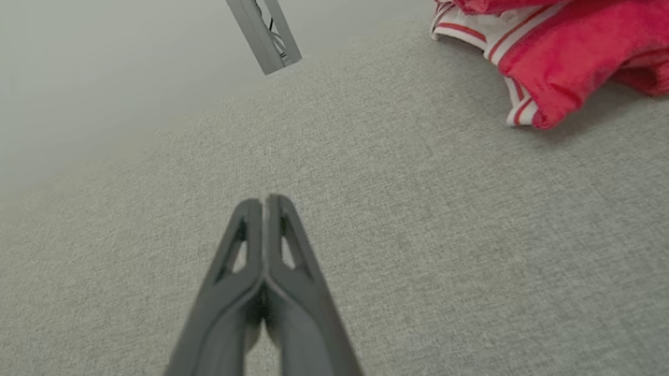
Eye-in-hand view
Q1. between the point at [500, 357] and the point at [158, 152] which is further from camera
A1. The point at [158, 152].

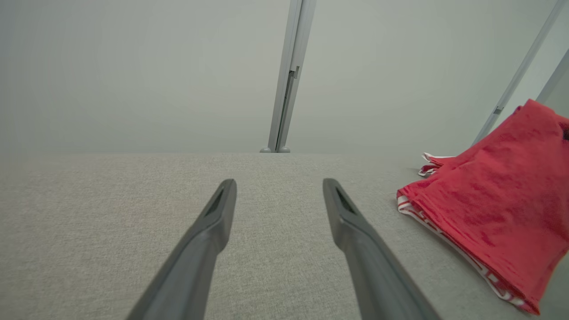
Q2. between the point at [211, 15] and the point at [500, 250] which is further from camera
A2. The point at [211, 15].

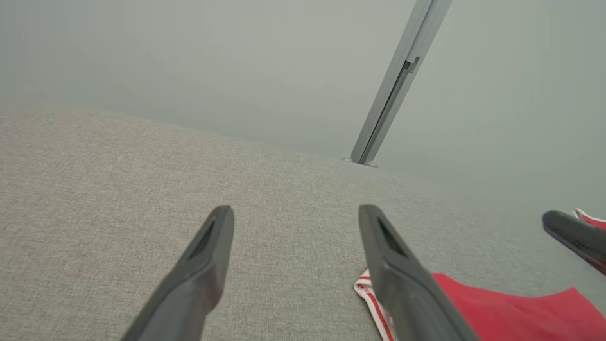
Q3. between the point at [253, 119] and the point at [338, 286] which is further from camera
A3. The point at [253, 119].

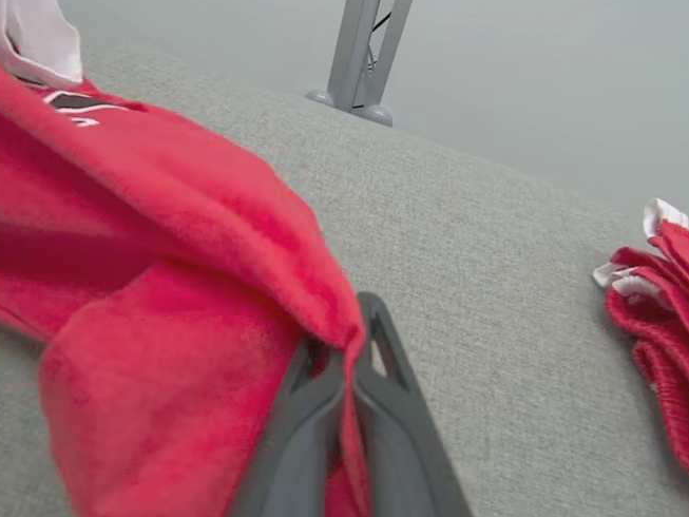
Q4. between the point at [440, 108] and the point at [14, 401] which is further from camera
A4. The point at [440, 108].

